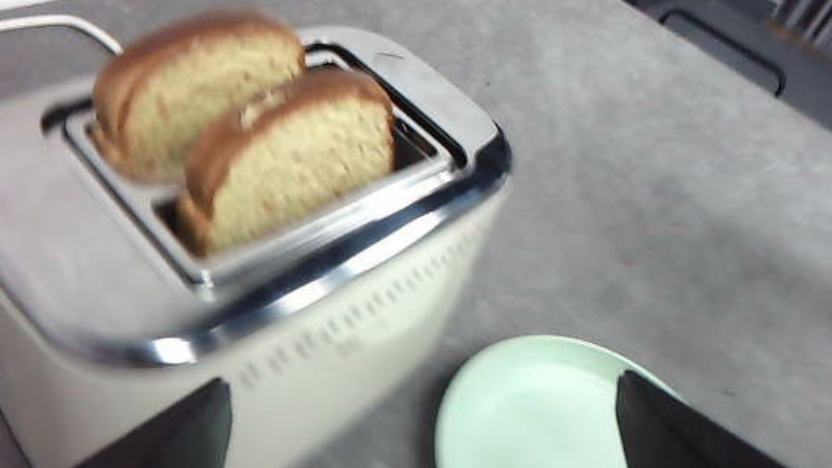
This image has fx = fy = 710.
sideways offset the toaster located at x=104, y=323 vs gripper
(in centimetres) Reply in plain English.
In the left-right direction, the toaster located at x=104, y=323 is displaced from the claw by 11.3 centimetres left.
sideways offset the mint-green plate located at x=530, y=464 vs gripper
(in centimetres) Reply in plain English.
In the left-right direction, the mint-green plate located at x=530, y=464 is displaced from the claw by 6.7 centimetres right.
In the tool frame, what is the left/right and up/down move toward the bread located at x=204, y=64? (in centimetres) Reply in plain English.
The sideways and vertical offset from the gripper's axis to the bread located at x=204, y=64 is 9.8 centimetres left and 2.7 centimetres up.
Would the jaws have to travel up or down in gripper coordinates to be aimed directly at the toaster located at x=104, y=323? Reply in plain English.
For pointing at the toaster located at x=104, y=323, the required vertical shift in the end effector's frame is down.
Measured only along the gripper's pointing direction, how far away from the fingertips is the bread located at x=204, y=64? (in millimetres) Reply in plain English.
Counting only the direction the gripper points, the bread located at x=204, y=64 is ahead of the jaw tips by 210 millimetres.
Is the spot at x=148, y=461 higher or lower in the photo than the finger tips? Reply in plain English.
In the photo, the spot at x=148, y=461 appears lower than the finger tips.
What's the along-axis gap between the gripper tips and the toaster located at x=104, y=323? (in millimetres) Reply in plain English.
The toaster located at x=104, y=323 lies ahead of the gripper tips, along the gripper axis, by 116 millimetres.
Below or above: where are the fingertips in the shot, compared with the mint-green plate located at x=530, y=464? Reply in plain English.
The fingertips appear above the mint-green plate located at x=530, y=464 in the shot.
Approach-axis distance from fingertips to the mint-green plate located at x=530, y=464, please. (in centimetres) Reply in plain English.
The forward offset of the mint-green plate located at x=530, y=464 from the gripper's fingertips along the gripper's pointing direction is 27.3 centimetres.
